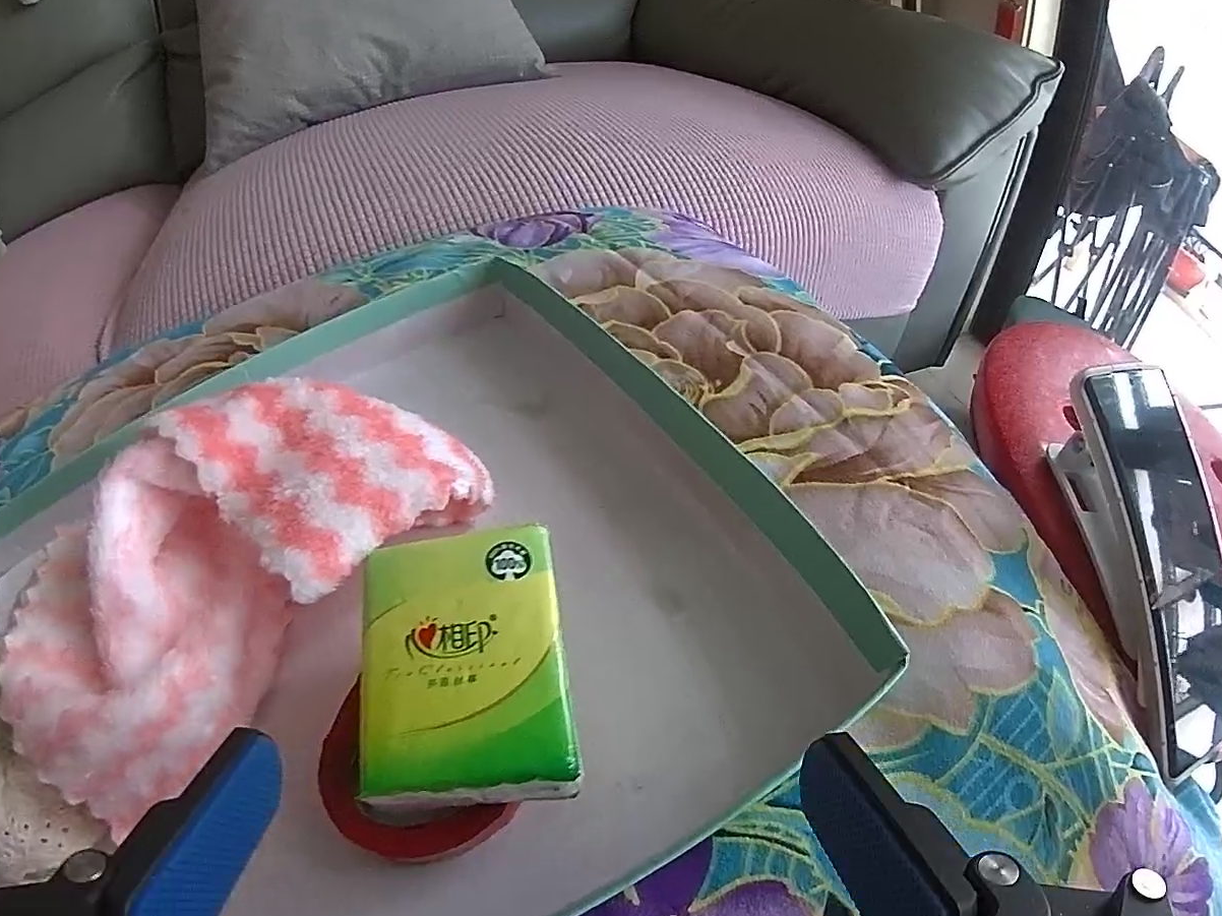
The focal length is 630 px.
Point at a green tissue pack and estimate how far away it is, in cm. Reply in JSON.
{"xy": [469, 663], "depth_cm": 13.1}
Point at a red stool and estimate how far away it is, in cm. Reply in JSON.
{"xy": [1032, 397], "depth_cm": 24.2}
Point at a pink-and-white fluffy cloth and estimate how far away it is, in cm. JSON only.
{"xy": [199, 566], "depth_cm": 16.1}
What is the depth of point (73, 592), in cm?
15.4
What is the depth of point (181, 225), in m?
0.434
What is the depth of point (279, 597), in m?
0.174
